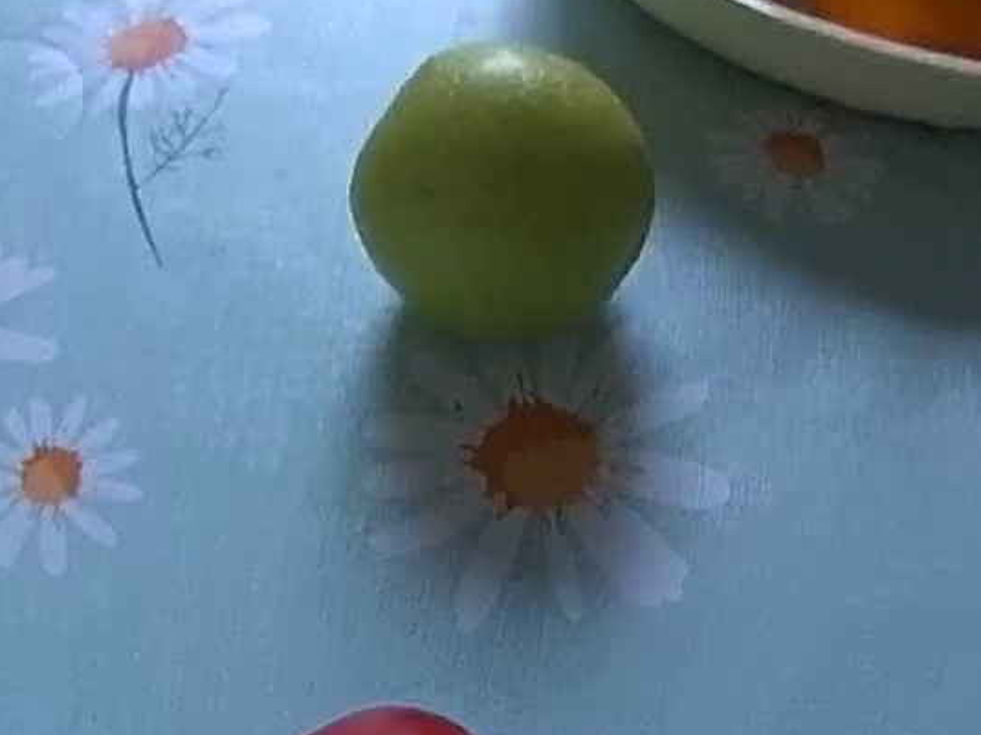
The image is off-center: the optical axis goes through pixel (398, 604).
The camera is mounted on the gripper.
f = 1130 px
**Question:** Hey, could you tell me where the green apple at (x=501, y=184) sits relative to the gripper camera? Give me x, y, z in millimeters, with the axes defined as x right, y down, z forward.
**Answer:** (17, -50, 177)

